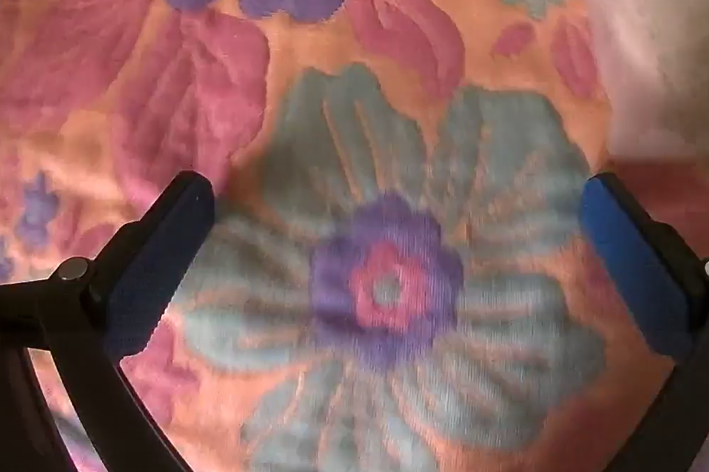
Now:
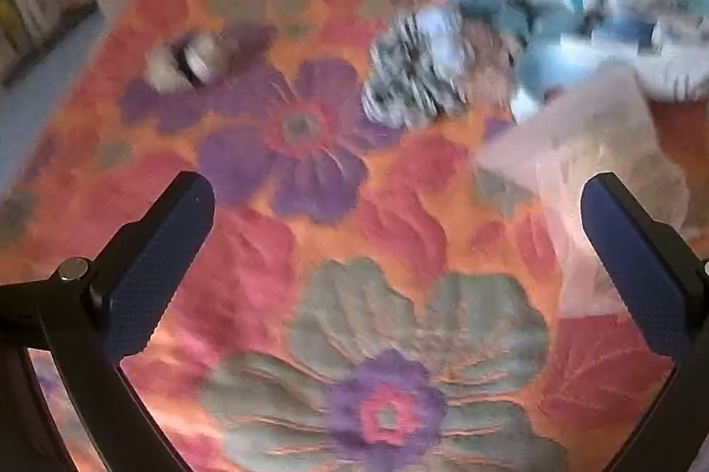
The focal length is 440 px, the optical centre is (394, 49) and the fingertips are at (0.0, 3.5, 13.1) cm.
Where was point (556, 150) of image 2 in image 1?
out of view
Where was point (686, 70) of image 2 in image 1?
out of view
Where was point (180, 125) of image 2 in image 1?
out of view
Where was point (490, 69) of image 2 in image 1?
out of view
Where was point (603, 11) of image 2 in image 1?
out of view
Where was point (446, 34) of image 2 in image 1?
out of view
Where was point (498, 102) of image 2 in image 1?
out of view
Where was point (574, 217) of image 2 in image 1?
[629, 21]
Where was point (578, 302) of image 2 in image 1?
[634, 136]
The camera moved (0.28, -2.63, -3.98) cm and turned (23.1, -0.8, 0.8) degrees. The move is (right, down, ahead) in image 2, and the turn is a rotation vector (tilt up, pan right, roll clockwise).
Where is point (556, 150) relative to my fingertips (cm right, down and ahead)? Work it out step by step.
Same point in image 1: out of view, so can't triangulate
Depth by eye ≈ 15.0 cm
Right of the camera ≈ 5.9 cm
Down from the camera ≈ 3.7 cm
From the fingertips = (right, down, depth) − fingertips = (5.9, 3.7, 15.0) − (0.0, 3.5, 13.1) = (5.9, 0.2, 1.9) cm
Is that point where the fingertips would close? no
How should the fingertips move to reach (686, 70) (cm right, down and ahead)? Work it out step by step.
Same point in image 1: out of view, so can't triangulate
Depth by eye ≈ 16.6 cm
Right of the camera ≈ 13.1 cm
Down from the camera ≈ 1.0 cm
From the fingertips = (right, down, depth) − fingertips = (13.1, 1.0, 16.6) − (0.0, 3.5, 13.1) = (13.1, -2.5, 3.5) cm
Is that point where the fingertips would close? no
